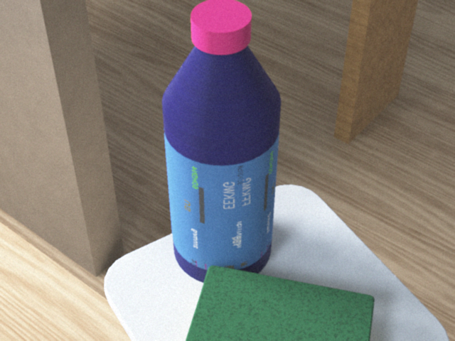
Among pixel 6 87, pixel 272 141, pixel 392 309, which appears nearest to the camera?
pixel 272 141

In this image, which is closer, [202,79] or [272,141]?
[202,79]

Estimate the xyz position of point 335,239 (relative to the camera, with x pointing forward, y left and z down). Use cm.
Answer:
(49.9, -7.2, 4.6)

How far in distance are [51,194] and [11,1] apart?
502 mm

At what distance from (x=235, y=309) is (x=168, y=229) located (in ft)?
4.78

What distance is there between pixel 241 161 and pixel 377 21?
1548mm

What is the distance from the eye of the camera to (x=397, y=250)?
1831mm

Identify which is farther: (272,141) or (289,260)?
(289,260)

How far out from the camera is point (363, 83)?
1975mm

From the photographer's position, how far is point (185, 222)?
44.0 centimetres

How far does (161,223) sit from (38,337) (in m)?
1.13

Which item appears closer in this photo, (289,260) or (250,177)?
(250,177)

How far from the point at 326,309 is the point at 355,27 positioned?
1.50 metres

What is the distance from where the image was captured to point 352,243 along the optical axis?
496 mm

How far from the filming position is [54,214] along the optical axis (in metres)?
1.71

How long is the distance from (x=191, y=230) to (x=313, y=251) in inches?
3.72

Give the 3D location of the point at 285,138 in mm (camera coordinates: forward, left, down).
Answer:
(2117, -165, -90)

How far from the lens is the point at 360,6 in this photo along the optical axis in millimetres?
1796

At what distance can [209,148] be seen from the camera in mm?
388

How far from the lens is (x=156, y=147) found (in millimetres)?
2091

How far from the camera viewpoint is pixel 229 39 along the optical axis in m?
0.36

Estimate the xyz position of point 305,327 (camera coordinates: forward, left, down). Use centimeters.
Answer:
(42.1, -4.4, 8.9)

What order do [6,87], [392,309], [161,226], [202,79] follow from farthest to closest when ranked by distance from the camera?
[161,226] > [6,87] > [392,309] > [202,79]
